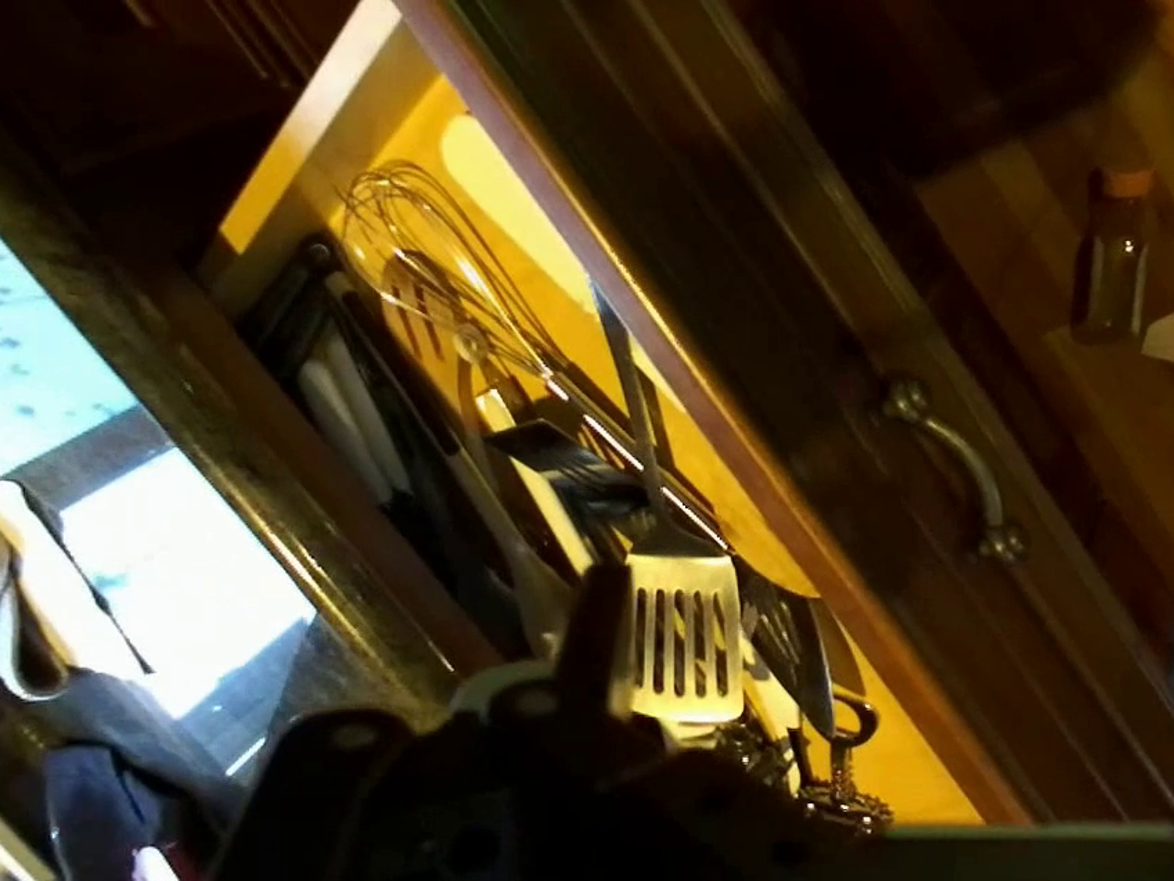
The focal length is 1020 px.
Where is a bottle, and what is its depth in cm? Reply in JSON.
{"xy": [1123, 223], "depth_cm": 109.3}
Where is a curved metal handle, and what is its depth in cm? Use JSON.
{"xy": [907, 396], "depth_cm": 42.7}
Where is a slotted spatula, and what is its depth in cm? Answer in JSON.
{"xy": [680, 653], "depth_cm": 57.2}
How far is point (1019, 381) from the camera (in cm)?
111.7
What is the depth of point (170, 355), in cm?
51.7
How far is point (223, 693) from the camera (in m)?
0.68
